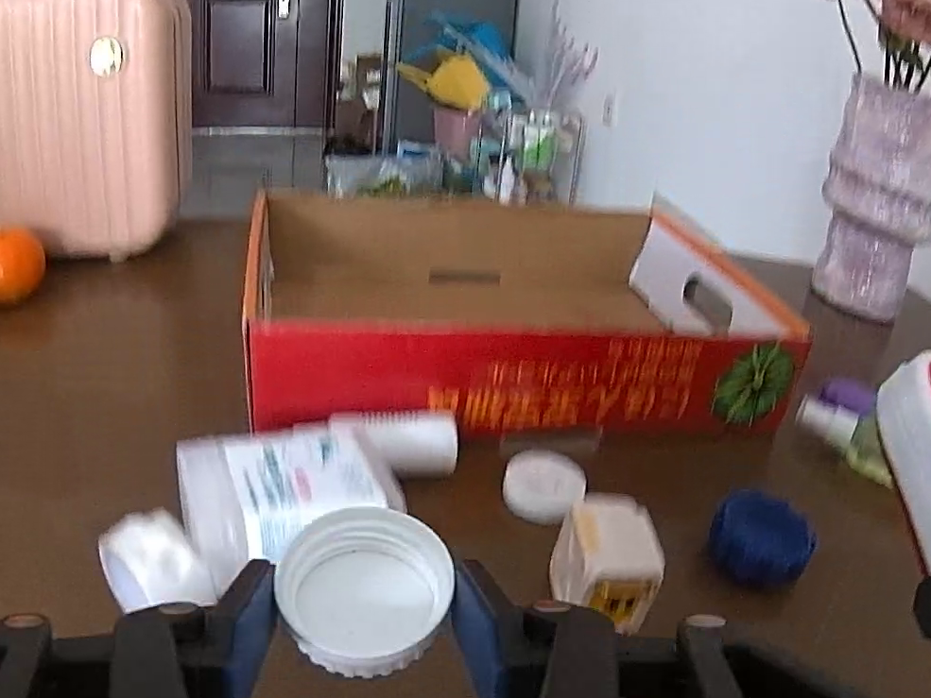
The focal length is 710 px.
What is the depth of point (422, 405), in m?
0.357
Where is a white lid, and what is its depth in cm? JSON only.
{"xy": [364, 587], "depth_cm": 14.1}
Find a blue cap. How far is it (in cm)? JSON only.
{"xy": [763, 540], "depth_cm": 29.0}
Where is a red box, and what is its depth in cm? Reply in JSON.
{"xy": [501, 293], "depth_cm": 54.9}
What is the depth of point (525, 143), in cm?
192.6
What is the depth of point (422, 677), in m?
0.250
